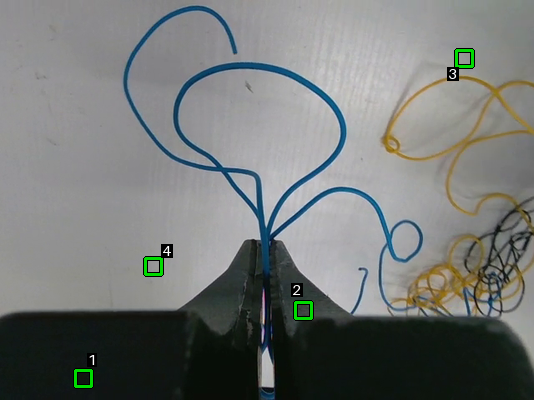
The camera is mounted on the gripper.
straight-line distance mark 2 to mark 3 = 8 in.
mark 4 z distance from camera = 11 in.
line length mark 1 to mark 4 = 10 in.
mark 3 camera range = 8 in.
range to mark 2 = 3 in.
